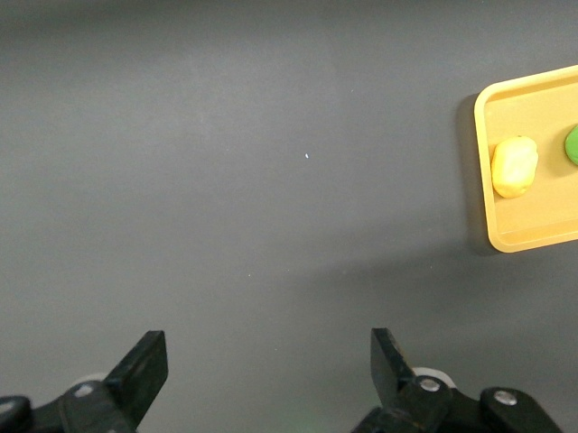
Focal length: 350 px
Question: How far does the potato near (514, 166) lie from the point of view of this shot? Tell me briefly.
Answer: The camera is 501 millimetres from the potato near (514, 166).

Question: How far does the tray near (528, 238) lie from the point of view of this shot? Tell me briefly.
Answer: The camera is 546 millimetres from the tray near (528, 238).

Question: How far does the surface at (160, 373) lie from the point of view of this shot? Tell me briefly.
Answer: The camera is 144 millimetres from the surface at (160, 373).

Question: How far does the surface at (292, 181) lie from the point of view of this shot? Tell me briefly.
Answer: The camera is 556 millimetres from the surface at (292, 181).

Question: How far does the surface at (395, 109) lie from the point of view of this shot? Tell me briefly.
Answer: The camera is 537 millimetres from the surface at (395, 109).

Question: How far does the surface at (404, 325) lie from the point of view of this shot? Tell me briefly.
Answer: The camera is 595 millimetres from the surface at (404, 325).

